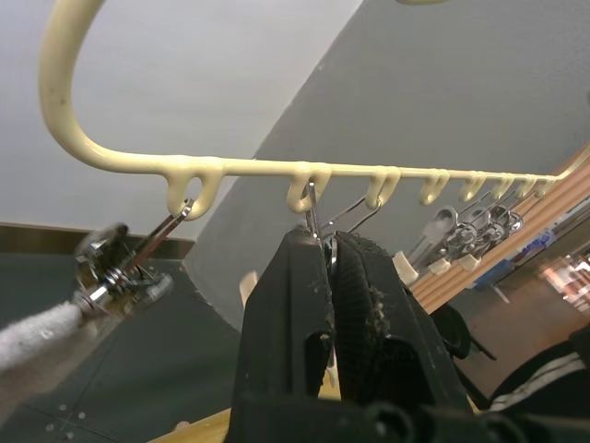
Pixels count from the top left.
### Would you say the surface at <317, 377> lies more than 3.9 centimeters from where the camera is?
yes

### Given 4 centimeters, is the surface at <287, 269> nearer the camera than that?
no

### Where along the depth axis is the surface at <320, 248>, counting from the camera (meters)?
0.082 meters

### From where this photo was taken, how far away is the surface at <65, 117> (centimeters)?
7.8 centimeters

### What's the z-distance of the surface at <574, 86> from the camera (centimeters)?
53.1 centimeters

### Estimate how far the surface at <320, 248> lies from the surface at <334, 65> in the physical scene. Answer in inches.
36.8 inches

